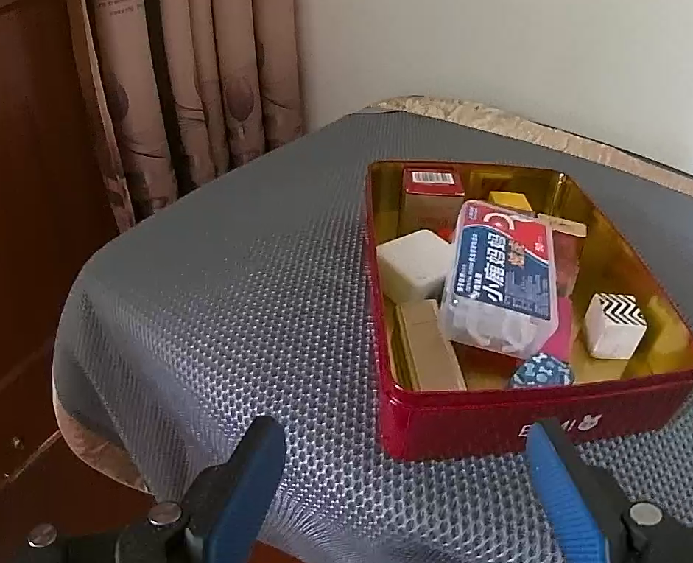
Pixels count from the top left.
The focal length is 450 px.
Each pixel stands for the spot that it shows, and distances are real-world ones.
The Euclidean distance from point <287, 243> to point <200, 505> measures 295 mm.
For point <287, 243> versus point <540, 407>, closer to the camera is point <540, 407>.
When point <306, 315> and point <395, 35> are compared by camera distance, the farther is point <395, 35>.
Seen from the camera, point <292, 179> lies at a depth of 456 mm.
